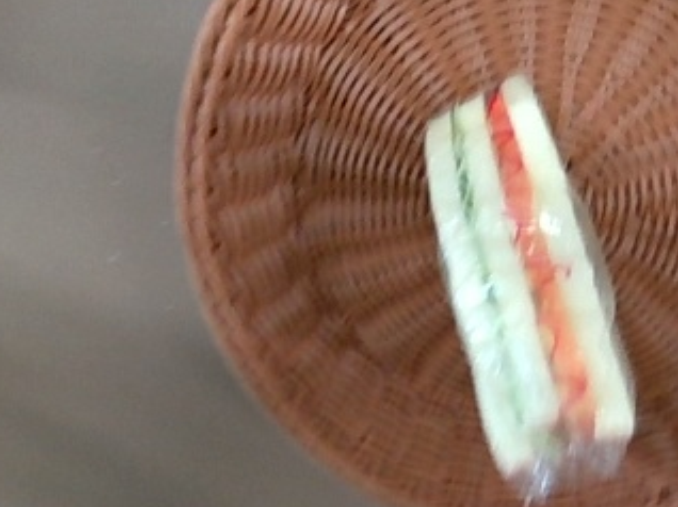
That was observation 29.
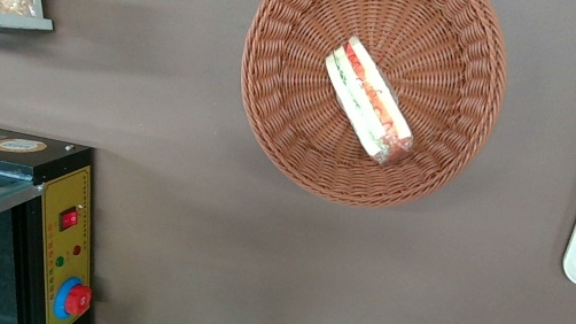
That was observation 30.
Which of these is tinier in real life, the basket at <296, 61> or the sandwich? the sandwich
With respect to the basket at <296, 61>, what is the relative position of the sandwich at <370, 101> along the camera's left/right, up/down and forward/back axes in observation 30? 8.1 centimeters right, then 6.5 centimeters down, then 7.7 centimeters back
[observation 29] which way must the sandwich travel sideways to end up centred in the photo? left
